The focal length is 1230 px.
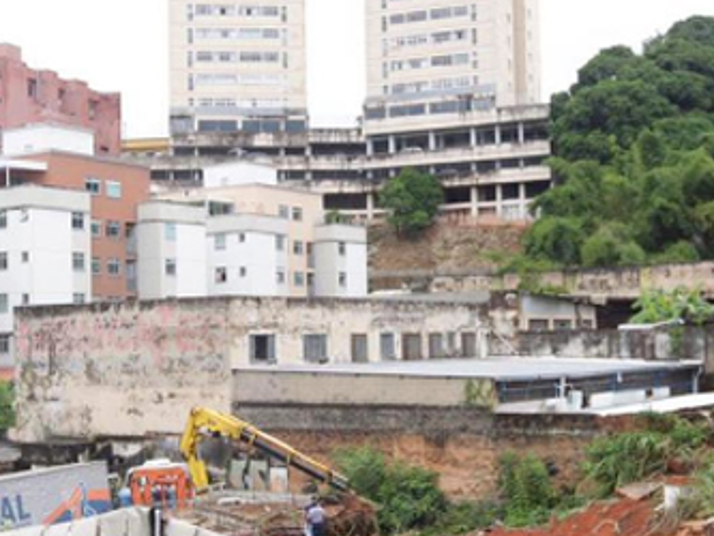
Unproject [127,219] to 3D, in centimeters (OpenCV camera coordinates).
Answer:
(-977, -203, 5285)

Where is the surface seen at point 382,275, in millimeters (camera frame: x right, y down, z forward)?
(1265, 386, 60695)

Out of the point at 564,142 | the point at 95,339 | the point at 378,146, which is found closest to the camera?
the point at 95,339

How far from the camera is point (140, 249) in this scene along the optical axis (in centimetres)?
5261

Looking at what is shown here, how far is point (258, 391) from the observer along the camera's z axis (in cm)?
2879

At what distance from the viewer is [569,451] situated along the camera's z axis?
2284 cm

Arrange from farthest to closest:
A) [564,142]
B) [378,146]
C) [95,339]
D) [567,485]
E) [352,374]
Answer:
1. [378,146]
2. [564,142]
3. [95,339]
4. [352,374]
5. [567,485]

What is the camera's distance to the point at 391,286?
59.8 m

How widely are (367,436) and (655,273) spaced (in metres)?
20.6

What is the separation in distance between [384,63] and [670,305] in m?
44.8

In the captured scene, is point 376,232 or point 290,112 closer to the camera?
point 376,232

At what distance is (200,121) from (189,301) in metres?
49.3

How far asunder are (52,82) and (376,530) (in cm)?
6146

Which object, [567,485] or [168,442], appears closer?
[567,485]

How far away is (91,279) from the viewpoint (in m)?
50.2

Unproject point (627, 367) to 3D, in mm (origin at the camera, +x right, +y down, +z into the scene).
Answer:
(6515, 2408, 29626)

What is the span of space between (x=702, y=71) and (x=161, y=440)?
39275 millimetres

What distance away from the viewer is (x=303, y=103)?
80.1 meters

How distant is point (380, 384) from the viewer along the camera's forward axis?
86.8ft

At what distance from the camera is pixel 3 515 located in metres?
23.2

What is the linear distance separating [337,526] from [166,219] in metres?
31.1

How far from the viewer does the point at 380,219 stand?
227 ft

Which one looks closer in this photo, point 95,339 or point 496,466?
point 496,466
